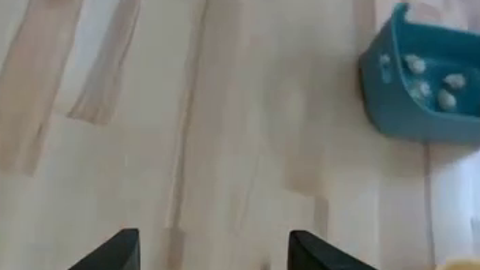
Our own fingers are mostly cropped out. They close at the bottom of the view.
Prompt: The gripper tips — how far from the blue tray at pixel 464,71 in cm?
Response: 41.5 cm.

